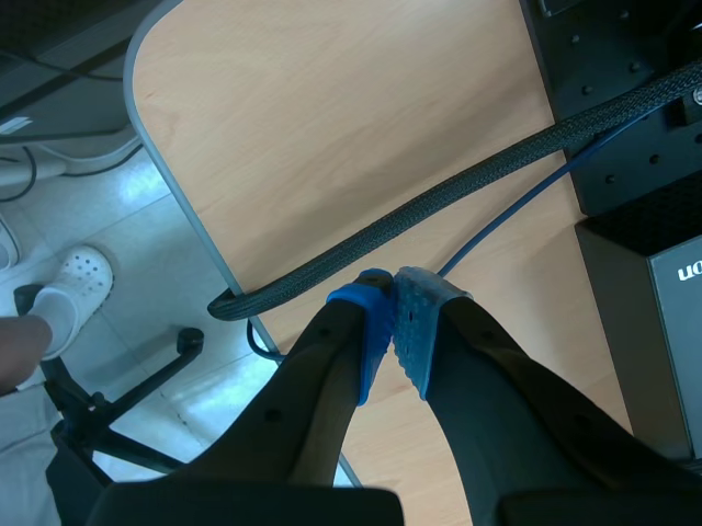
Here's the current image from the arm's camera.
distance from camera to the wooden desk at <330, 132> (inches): 11
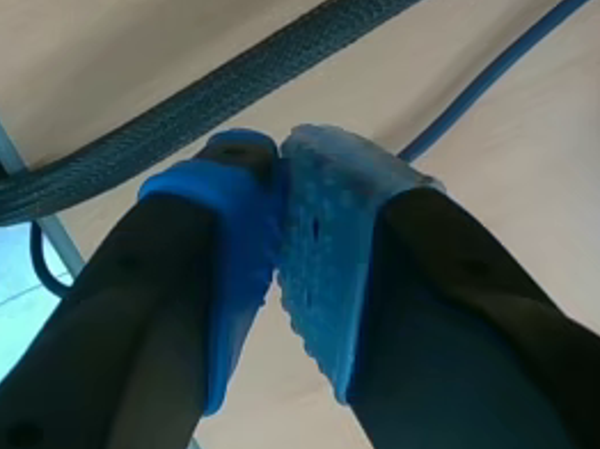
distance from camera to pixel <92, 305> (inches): 3
